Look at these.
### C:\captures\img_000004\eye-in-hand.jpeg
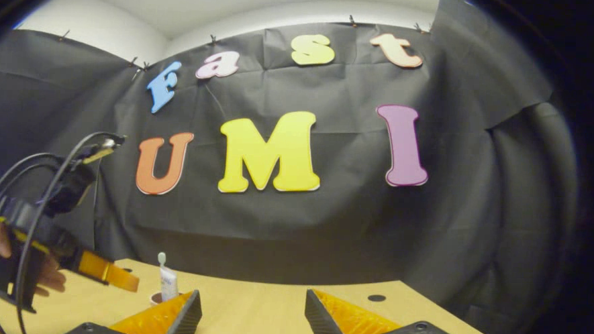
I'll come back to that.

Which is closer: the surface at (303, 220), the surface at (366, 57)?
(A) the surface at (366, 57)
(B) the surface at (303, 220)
B

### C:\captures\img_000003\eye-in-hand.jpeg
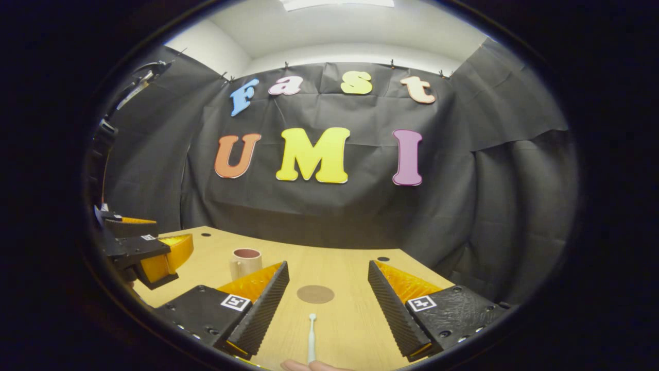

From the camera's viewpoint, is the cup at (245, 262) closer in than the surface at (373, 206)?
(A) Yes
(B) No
A

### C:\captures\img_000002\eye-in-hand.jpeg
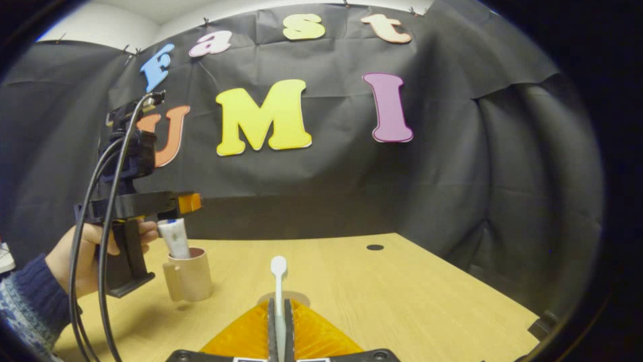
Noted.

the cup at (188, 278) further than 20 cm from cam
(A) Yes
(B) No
A

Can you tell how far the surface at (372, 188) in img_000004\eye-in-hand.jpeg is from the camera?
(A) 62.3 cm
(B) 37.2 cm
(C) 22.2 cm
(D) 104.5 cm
A

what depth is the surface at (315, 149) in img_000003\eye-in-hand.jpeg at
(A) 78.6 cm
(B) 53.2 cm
A

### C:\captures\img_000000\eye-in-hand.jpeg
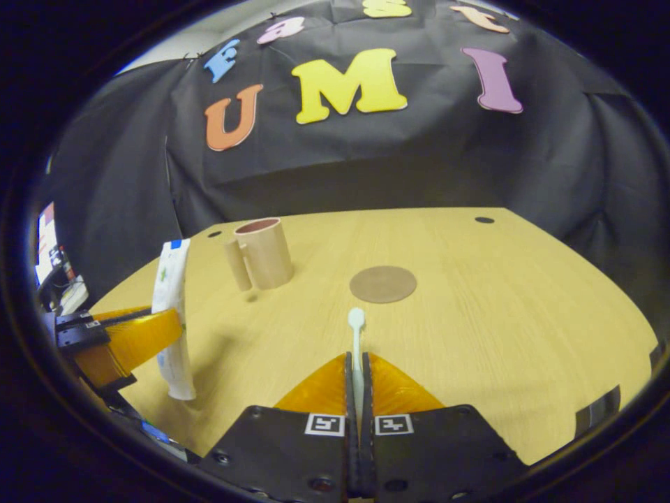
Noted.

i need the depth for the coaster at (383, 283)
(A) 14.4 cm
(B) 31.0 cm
B

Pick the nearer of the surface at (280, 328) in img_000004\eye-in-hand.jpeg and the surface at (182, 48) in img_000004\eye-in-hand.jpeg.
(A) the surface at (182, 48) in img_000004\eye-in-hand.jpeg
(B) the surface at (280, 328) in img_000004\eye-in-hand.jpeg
B

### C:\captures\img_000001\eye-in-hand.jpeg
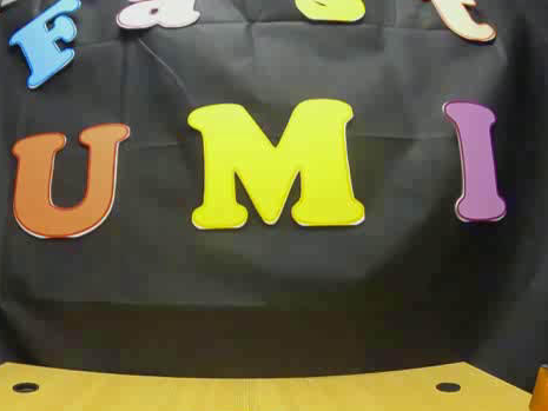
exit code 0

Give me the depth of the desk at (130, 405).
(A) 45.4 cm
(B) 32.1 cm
A

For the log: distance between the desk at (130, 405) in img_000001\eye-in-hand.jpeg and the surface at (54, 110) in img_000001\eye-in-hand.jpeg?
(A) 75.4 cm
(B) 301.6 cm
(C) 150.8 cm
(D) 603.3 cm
A

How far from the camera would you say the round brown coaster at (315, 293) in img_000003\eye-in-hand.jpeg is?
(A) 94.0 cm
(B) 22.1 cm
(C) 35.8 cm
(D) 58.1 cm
C

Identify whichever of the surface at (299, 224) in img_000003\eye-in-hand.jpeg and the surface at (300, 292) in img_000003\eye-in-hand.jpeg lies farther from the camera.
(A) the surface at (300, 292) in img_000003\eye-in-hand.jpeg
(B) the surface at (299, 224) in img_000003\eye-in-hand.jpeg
B

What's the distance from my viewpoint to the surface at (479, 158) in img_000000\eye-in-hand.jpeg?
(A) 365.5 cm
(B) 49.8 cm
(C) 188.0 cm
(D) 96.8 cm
B

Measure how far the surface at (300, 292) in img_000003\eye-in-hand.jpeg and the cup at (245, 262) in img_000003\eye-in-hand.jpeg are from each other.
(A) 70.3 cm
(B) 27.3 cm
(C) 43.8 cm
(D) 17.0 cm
D

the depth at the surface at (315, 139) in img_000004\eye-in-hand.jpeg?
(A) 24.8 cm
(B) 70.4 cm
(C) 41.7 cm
B

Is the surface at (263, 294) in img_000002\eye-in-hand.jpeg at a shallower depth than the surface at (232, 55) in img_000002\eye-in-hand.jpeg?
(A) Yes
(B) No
A

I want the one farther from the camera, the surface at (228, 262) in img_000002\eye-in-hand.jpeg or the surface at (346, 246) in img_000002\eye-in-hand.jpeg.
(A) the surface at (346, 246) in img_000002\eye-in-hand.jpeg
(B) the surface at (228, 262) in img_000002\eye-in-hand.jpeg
A

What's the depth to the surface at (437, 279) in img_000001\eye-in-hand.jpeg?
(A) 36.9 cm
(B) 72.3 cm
B

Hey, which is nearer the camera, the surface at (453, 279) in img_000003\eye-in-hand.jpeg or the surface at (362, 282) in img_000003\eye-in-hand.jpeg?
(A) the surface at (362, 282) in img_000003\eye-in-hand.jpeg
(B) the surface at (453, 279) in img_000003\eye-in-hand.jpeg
A

